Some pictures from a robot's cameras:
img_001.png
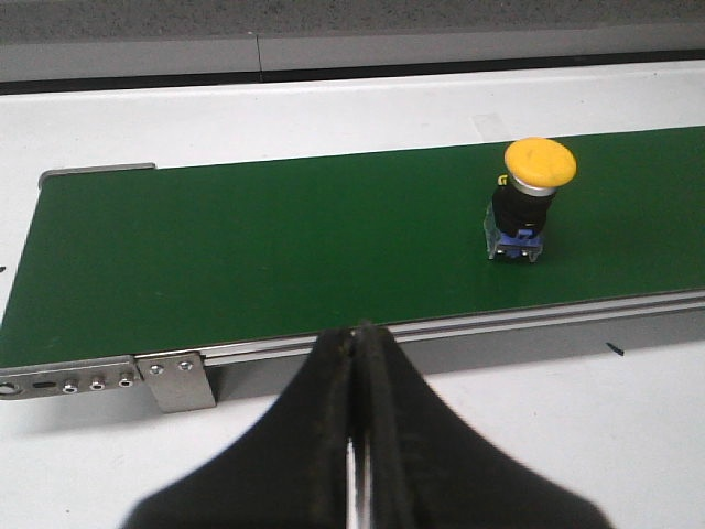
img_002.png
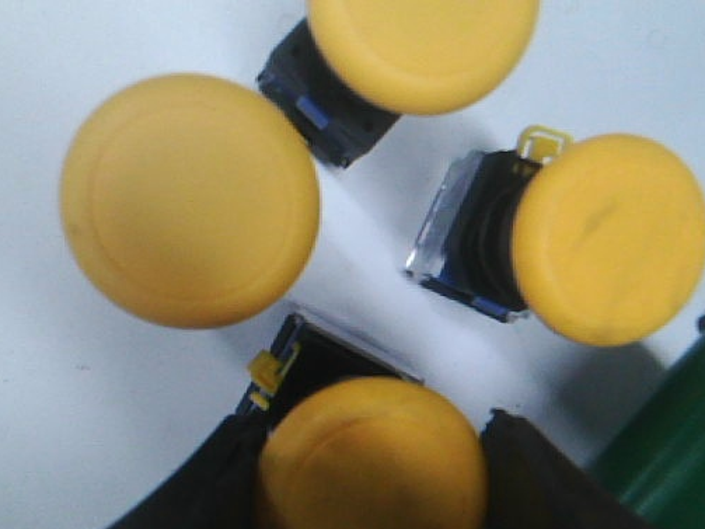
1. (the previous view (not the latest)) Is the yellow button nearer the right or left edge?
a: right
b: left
a
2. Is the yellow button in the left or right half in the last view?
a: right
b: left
b
